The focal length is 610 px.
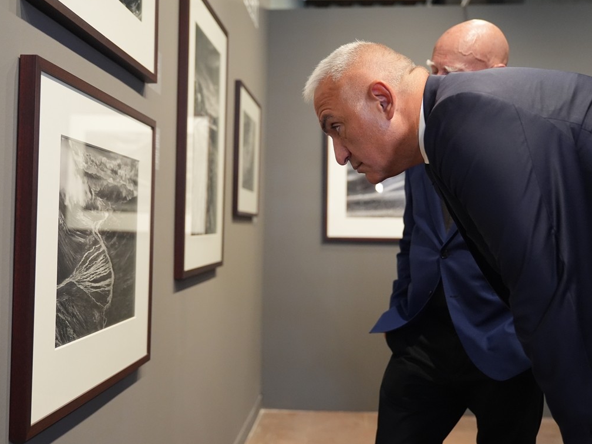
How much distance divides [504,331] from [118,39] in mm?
1392

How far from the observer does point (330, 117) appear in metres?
1.30

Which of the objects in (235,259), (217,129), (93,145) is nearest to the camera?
(93,145)

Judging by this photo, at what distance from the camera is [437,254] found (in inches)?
81.0

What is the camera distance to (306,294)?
4396 millimetres

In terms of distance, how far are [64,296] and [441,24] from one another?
12.5ft

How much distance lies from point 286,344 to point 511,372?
107 inches

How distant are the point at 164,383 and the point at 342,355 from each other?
2.44m

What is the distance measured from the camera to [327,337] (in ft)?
14.4

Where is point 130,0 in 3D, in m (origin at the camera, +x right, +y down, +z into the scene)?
(-0.44, -0.58, 1.59)

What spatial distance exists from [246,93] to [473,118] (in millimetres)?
2635

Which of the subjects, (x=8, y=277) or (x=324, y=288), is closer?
(x=8, y=277)

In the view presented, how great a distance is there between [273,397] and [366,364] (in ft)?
2.35

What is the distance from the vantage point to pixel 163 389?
210 cm

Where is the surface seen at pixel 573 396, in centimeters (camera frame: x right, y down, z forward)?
(40, 25, 90)

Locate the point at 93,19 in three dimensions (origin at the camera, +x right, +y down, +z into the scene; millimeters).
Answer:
(-464, -464, 1379)

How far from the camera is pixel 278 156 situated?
14.5 ft

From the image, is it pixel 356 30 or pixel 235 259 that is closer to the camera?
pixel 235 259

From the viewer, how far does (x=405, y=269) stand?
2.29 meters

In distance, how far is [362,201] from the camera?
4370 mm

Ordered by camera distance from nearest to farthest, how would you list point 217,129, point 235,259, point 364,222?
point 217,129, point 235,259, point 364,222

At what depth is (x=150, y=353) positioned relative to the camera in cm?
186
